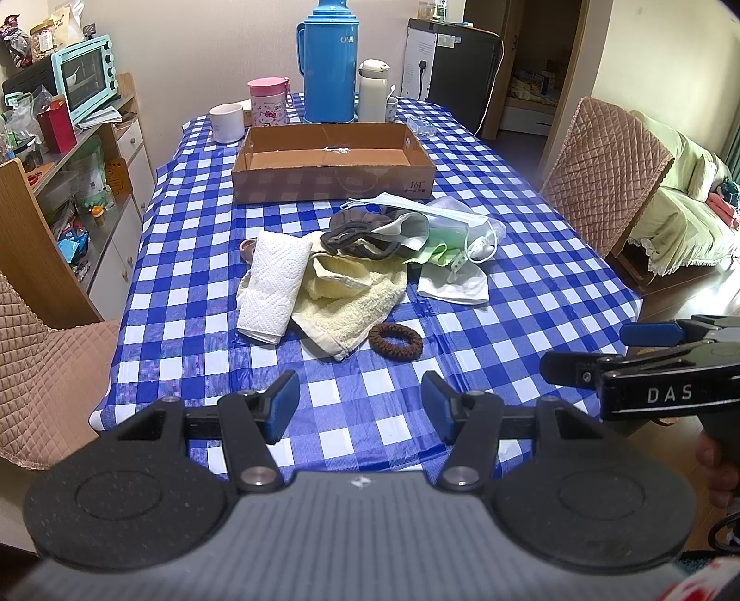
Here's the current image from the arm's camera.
(1) I need to know: is the yellow towel at (352, 301) nearer the camera than the green cloth at (440, 241) is? Answer yes or no.
Solution: Yes
(2) I need to know: is the brown hair scrunchie at (396, 340) nearer the camera than the open cardboard box at (333, 180) is? Answer yes or no.
Solution: Yes
(3) I need to know: is the white flask at (373, 90) nearer the camera than the folded paper towel at (273, 287) is? Answer yes or no.
Solution: No
(4) I need to know: is the pink cup at (267, 102) nearer the camera than the table at (194, 259) is? Answer yes or no.
Solution: No
(5) I need to know: is the blue thermos at (329, 65) nearer the camera than the white cloth at (458, 285) is? Answer yes or no.
Solution: No
